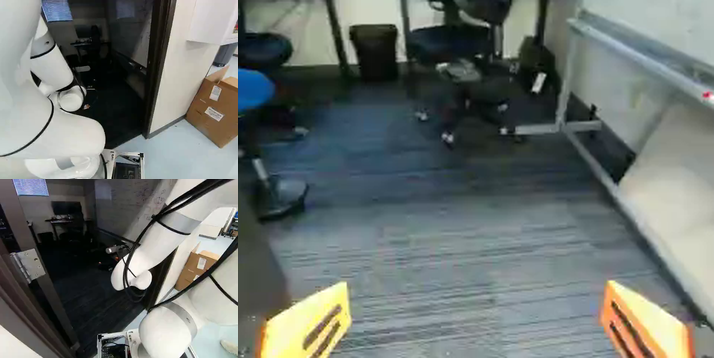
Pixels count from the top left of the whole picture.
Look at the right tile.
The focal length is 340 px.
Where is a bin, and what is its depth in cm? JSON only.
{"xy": [377, 50], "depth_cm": 271.3}
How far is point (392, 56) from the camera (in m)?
2.803
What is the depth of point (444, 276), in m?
1.279
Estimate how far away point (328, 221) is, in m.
1.502
